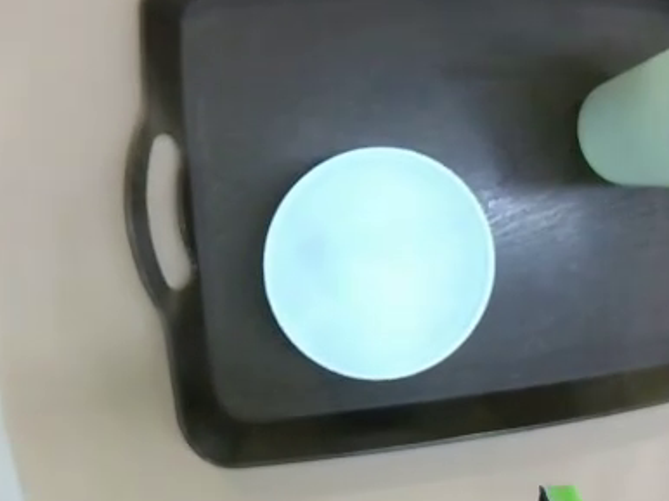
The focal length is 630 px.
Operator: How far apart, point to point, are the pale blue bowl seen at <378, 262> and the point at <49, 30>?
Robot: 8.9 in
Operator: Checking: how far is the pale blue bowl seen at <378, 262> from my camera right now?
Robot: 12.6 in
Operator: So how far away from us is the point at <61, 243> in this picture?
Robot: 12.9 in
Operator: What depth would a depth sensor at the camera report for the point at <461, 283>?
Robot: 12.9 in
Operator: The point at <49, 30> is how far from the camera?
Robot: 12.6 in
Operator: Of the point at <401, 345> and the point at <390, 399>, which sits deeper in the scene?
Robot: the point at <390, 399>
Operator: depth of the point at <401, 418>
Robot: 14.6 in
